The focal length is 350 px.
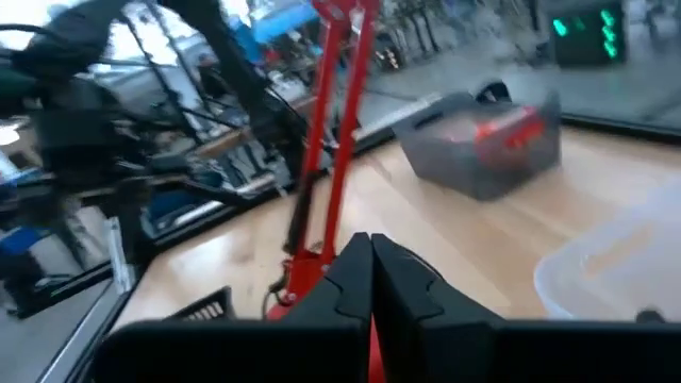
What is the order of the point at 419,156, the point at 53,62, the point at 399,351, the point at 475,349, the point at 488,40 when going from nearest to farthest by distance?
the point at 475,349 < the point at 399,351 < the point at 53,62 < the point at 419,156 < the point at 488,40

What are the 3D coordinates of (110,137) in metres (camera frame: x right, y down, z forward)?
(-0.216, -0.050, 0.323)

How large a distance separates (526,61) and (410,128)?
12.308 ft

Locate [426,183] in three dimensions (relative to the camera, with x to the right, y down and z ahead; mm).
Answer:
(127, -11, 506)

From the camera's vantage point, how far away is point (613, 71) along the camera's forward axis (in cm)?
254.9

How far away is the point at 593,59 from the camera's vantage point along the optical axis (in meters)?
2.709

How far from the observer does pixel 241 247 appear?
57.1 cm

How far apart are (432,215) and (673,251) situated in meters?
0.218

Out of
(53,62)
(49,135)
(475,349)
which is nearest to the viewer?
(475,349)

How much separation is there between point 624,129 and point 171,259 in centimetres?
72.6

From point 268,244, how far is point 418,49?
4978 mm

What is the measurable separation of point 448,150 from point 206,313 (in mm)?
326

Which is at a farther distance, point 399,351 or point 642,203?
point 642,203

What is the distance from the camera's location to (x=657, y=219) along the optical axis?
0.930 ft

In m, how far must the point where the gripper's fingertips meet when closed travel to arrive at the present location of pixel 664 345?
0.078

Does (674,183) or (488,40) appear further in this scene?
(488,40)

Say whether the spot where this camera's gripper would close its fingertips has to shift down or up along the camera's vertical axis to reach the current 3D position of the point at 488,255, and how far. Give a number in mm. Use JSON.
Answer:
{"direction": "down", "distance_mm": 43}

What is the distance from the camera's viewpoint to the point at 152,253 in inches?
27.42

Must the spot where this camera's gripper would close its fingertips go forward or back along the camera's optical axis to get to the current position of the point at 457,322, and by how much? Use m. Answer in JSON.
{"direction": "back", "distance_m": 0.052}

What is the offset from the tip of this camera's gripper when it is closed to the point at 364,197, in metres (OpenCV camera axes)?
(0.029, -0.009, 0.438)

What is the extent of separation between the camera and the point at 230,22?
58.0 centimetres

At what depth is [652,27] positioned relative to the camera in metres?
2.807

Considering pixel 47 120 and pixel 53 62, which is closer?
pixel 47 120

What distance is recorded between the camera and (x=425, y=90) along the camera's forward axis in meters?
3.778

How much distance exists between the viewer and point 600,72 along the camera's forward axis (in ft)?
8.621

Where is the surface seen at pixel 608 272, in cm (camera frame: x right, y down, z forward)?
(20.4, 6.2, 25.9)

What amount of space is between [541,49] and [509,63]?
1.038 feet
